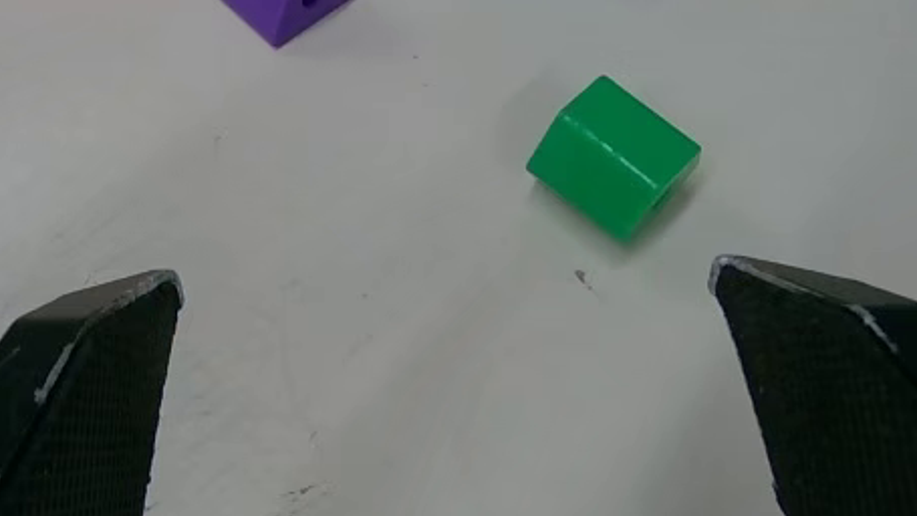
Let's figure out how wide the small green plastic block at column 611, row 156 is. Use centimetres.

Just about 3.0 cm.

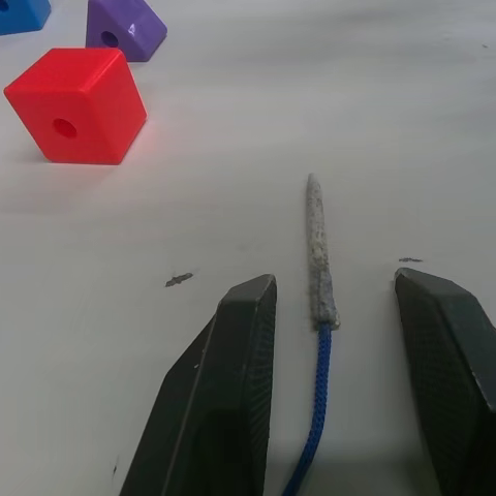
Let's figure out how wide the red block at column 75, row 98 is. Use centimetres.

Just about 4.0 cm.

